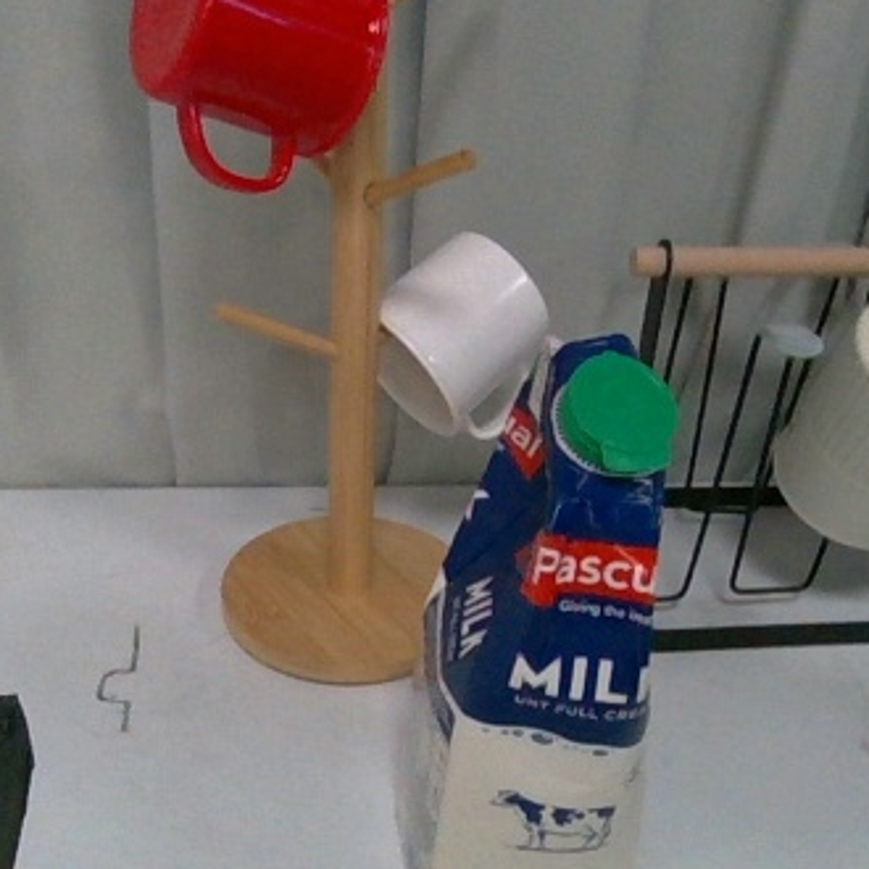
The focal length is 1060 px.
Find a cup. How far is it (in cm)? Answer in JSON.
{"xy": [259, 25], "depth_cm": 34.1}
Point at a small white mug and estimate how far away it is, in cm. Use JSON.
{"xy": [464, 319], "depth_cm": 45.5}
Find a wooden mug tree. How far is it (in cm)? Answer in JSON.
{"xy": [325, 596], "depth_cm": 51.9}
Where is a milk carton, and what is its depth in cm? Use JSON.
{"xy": [530, 714], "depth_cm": 29.7}
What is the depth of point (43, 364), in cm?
55.9
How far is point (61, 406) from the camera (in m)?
0.578
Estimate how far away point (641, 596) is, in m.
0.279
